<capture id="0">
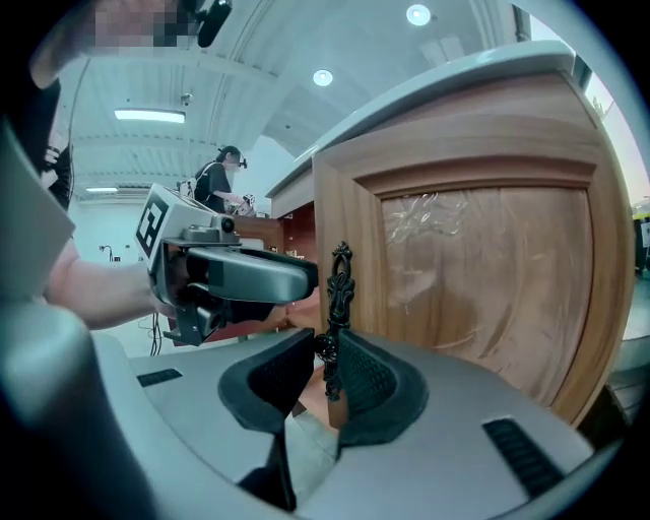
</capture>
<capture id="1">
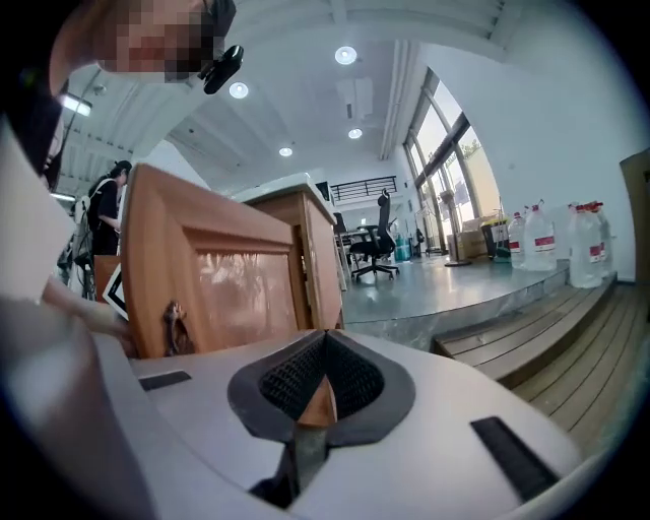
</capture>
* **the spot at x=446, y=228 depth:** 349.1 cm.
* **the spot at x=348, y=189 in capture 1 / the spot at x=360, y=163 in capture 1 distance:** 136.2 cm.
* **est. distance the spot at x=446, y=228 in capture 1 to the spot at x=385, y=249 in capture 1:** 311.5 cm.
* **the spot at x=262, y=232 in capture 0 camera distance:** 35.4 cm.
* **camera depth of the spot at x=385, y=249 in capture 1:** 178.4 cm.
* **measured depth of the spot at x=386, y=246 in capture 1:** 177.2 cm.
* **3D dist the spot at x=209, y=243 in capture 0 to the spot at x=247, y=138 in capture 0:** 335.3 cm.
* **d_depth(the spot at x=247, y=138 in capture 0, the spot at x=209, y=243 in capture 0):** 215.4 cm.
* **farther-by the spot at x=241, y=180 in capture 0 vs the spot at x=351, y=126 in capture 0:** 264.3 cm.
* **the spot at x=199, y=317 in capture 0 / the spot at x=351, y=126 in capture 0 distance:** 28.8 cm.
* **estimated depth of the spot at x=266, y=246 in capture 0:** 36.2 cm.
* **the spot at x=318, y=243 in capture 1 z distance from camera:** 36.8 cm.
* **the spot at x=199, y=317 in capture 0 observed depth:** 11.5 cm.
